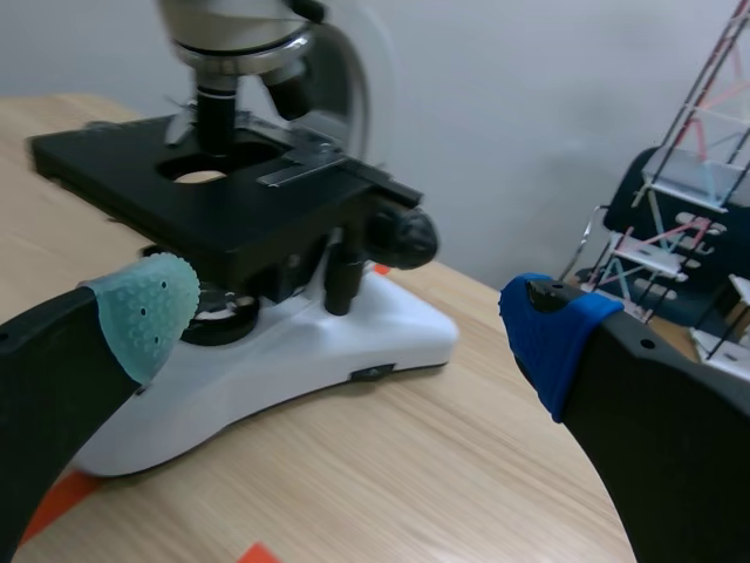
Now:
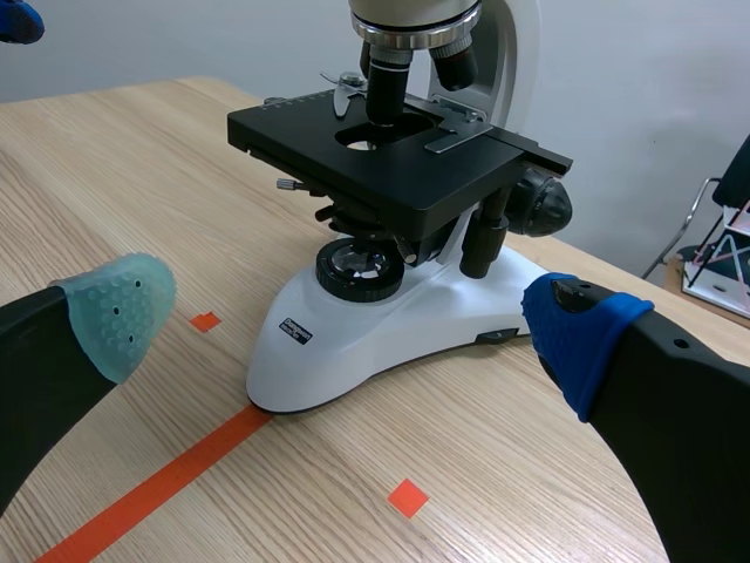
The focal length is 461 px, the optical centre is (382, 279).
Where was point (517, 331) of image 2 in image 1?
[393, 366]
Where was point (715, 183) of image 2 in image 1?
[604, 210]
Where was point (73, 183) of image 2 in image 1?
out of view
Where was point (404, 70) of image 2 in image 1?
[230, 98]
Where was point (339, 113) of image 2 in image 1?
[172, 141]
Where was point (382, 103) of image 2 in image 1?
[212, 132]
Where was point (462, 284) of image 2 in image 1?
[329, 321]
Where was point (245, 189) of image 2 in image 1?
hidden
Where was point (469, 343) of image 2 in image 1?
[342, 381]
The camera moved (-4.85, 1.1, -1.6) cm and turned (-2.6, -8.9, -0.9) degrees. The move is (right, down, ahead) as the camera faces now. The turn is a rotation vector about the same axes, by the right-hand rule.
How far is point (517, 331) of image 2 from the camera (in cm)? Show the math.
Same point in image 1: (393, 366)
Lens distortion: small
Without the rotation = (393, 366) rotated by (2.6, 8.9, 0.9) degrees = (464, 346)
Parallax in x = 464 - 517 = -53 px
Pixels from centre = 464 - 382 = 82 px
Depth = (focal length * move right - pixels from centre * move ahead) / parallax = (461 * (-4.85) - 82 * (-1.6)) / (-53) = (-2235.85 - (-131.2)) / (-53) = -2104.65 / (-53) = 39.7 cm
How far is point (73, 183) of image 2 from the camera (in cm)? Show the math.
Same point in image 1: out of view, so can't triangulate
Depth ≈ 51.7 cm
